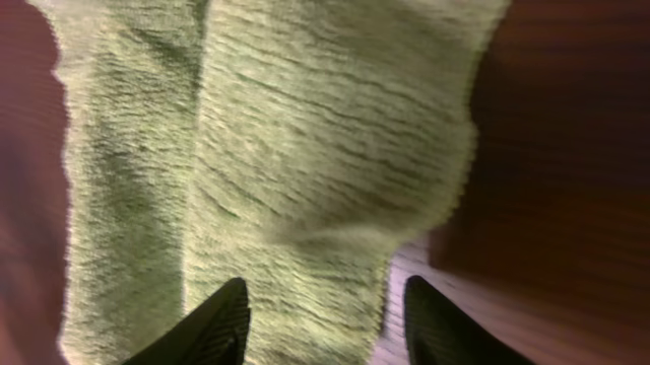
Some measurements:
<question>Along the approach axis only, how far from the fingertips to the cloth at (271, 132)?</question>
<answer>about 1.0 centimeters</answer>
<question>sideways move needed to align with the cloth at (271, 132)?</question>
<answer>left: 1.3 centimeters</answer>
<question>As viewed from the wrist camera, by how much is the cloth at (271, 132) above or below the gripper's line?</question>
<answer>up: 4.7 centimeters</answer>
